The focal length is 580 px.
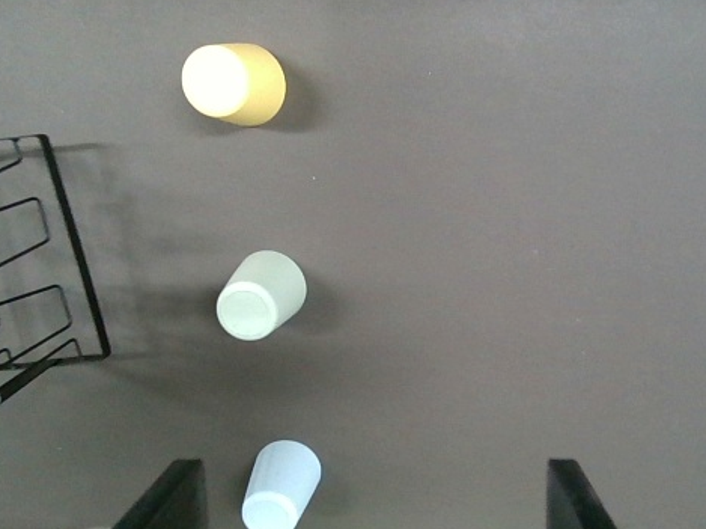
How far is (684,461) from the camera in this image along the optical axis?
61.3 centimetres

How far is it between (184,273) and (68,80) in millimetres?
214

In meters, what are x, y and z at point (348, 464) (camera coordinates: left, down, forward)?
(0.004, 0.228, 0.661)

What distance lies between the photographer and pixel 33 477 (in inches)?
27.96

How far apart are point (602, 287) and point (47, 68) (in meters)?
0.586

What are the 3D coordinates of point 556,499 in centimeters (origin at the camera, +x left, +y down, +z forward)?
(-4.8, 5.6, 13.3)

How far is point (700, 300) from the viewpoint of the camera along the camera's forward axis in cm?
56.6

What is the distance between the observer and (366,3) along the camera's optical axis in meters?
0.535

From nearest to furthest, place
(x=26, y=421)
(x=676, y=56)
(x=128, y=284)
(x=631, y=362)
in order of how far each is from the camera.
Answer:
(x=676, y=56)
(x=631, y=362)
(x=128, y=284)
(x=26, y=421)

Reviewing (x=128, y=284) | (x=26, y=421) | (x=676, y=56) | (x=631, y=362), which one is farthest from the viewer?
(x=26, y=421)

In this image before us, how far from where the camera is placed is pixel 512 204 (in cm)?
56.5

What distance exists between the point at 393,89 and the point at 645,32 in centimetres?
23.5

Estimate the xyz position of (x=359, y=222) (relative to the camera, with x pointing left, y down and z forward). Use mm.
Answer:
(-7, -42, 588)

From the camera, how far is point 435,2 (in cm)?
52.7

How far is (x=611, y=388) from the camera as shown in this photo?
0.601 m

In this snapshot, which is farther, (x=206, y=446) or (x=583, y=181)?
(x=206, y=446)

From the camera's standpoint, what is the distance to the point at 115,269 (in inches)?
24.85

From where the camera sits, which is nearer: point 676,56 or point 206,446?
point 676,56

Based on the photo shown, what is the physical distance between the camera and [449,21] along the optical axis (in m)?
0.529

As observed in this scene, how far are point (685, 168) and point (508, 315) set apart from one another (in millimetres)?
224

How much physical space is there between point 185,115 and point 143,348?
0.255 meters

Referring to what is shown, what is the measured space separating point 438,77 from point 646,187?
0.748 feet
